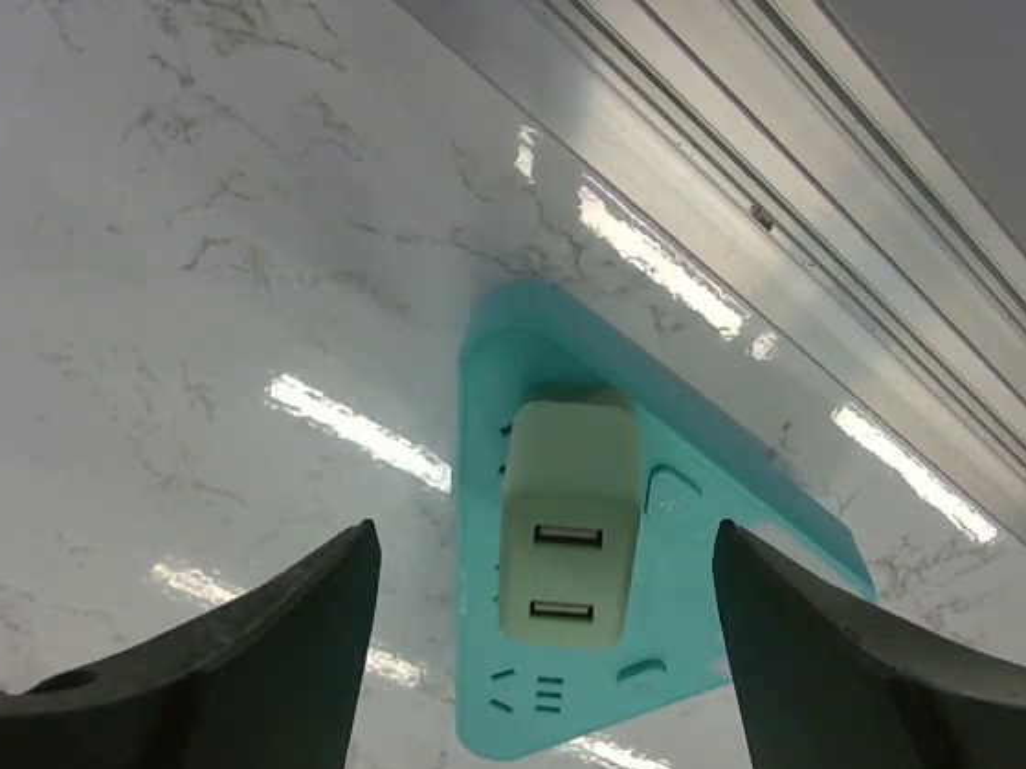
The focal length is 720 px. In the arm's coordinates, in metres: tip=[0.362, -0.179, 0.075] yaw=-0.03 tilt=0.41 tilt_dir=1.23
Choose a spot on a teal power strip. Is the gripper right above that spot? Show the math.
Teal power strip: at (527, 698)
Where the gripper would land: (545, 542)
Offset right in the picture ~ -0.002 m
Offset up in the picture ~ -0.083 m
Picture right, in the arm's axes = (cos(yaw), sin(yaw)) = (cos(-0.03), sin(-0.03)) = (1.000, -0.030)
Picture up, in the arm's axes = (-sin(yaw), cos(yaw)) = (0.030, 1.000)
Move = offset right * picture right + offset up * picture up = -0.002 * (1.000, -0.030) + (-0.083) * (0.030, 1.000) = (-0.004, -0.083) m
Target = tip + move = (0.362, -0.179) + (-0.004, -0.083) = (0.358, -0.262) m
Distance to move = sqrt((-0.004)**2 + (-0.083)**2) = 0.083 m
Lined up (within 0.02 m)? 0.083 >= 0.02, so no
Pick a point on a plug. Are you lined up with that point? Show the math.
Plug: at (571, 468)
Where the gripper would land: (545, 542)
Offset right in the picture ~ 0.004 m
Offset up in the picture ~ 0.021 m
Picture right, in the arm's axes = (cos(yaw), sin(yaw)) = (cos(-0.03), sin(-0.03)) = (1.000, -0.030)
Picture up, in the arm's axes = (-sin(yaw), cos(yaw)) = (0.030, 1.000)
Move = offset right * picture right + offset up * picture up = 0.004 * (1.000, -0.030) + 0.021 * (0.030, 1.000) = (0.005, 0.021) m
Target = tip + move = (0.362, -0.179) + (0.005, 0.021) = (0.367, -0.158) m
Distance to move = sqrt(0.005**2 + 0.021**2) = 0.022 m
Lined up (within 0.02 m)? 0.022 >= 0.02, so no
